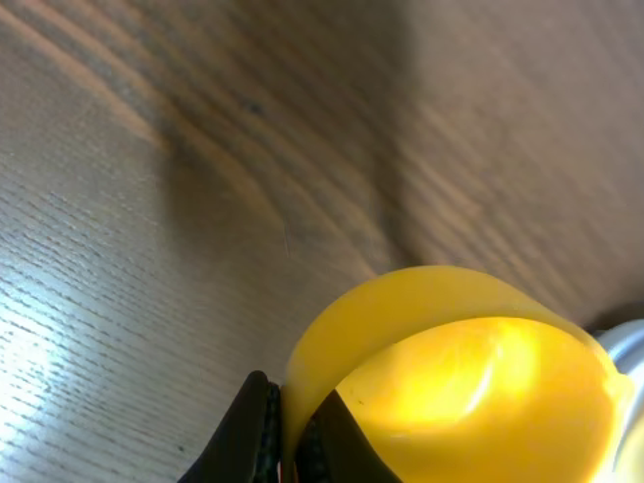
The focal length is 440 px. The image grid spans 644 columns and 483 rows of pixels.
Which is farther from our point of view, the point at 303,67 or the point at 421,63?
the point at 421,63

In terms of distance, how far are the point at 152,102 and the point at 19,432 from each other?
145 millimetres

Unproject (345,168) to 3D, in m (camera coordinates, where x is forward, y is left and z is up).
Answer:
(0.208, -0.010, 0.035)

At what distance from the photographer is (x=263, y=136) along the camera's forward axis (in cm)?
18.9

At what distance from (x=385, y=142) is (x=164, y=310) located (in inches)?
5.09

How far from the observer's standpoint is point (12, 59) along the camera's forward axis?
14.7 cm

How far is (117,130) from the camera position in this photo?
165 mm

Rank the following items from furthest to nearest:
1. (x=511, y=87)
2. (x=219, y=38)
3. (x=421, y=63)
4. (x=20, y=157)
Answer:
1. (x=511, y=87)
2. (x=421, y=63)
3. (x=219, y=38)
4. (x=20, y=157)

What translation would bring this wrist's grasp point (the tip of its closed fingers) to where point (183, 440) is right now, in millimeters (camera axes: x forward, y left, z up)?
(101, 56, -58)

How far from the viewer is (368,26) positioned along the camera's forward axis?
20.1 centimetres

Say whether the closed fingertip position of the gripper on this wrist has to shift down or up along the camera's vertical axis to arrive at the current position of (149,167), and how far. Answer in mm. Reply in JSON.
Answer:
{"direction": "up", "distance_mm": 64}

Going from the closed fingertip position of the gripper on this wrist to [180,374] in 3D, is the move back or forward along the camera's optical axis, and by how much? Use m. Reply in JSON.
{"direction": "forward", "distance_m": 0.096}

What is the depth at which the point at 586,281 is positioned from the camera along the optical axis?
0.288 meters

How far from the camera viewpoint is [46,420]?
170mm

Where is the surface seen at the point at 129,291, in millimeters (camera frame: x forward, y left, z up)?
(176, 81, -21)

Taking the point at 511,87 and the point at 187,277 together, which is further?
the point at 511,87

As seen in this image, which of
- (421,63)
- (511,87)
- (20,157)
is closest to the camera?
(20,157)

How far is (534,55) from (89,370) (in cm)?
27.1

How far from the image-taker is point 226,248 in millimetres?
190

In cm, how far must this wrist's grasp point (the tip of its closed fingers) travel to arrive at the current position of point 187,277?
10.5

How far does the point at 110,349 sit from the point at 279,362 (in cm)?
7.7

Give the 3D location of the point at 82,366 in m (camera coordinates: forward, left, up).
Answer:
(0.173, 0.100, -0.052)

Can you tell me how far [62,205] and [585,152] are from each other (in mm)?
281

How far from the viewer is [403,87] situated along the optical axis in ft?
0.700

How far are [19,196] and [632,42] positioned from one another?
0.335 metres

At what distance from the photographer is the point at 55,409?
0.561ft
